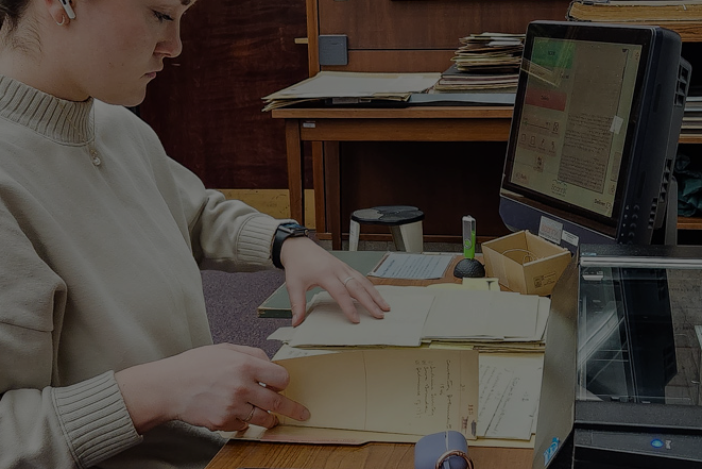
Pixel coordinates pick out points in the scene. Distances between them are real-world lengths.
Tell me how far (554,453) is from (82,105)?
29.9 inches

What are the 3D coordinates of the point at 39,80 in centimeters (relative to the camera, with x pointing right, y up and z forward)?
(-37, 18, 113)

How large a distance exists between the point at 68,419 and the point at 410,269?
0.83 meters

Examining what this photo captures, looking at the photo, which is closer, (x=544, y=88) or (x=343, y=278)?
(x=343, y=278)

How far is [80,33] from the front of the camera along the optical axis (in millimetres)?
1077

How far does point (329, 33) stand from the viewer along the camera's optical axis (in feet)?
11.4

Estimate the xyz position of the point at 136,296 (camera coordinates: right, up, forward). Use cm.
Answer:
(-26, -7, 114)

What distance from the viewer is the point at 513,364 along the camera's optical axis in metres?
1.18

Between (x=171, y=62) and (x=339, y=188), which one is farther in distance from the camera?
(x=171, y=62)

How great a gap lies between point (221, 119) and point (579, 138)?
11.3ft

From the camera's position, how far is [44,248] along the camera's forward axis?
1.05 metres

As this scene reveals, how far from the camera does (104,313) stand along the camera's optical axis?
1079 millimetres

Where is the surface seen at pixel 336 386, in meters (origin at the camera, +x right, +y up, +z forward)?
(-0.02, -0.17, 1.04)

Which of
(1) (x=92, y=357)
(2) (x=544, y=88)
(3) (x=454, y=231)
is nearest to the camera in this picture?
(1) (x=92, y=357)

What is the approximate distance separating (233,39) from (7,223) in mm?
3736

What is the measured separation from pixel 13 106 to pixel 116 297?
0.83 feet

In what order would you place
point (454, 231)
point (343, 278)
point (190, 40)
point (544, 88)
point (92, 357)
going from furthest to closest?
point (190, 40) > point (454, 231) > point (544, 88) > point (343, 278) > point (92, 357)

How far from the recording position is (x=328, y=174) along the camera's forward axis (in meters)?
3.69

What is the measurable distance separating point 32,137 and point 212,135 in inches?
145

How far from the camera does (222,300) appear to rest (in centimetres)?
361

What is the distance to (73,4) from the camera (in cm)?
106

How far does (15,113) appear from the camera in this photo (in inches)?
43.9

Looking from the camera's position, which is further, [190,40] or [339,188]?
[190,40]
